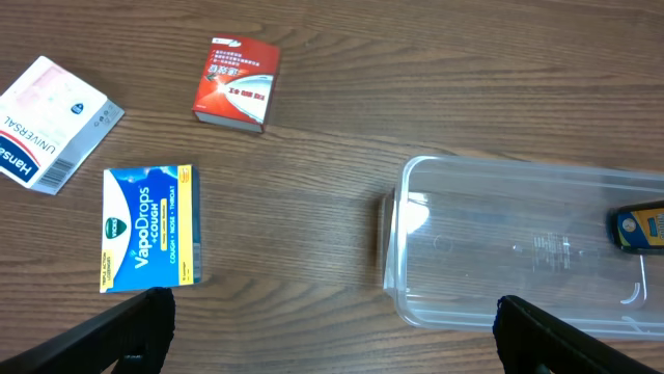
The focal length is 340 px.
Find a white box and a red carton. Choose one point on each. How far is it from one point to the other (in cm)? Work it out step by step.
White box: at (58, 115), depth ≈ 31.0 cm
Red carton: at (239, 78), depth ≈ 33.6 cm
Offset in the image plane ≈ 16.7 cm
Depth offset = 33.6 - 31.0 = 2.6 cm
Distance = sqrt(offset in the image plane^2 + depth offset^2) = sqrt(16.7^2 + 2.6^2) = 16.9 cm
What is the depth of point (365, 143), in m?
0.371
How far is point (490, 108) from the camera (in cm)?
39.4
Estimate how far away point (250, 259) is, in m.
0.336
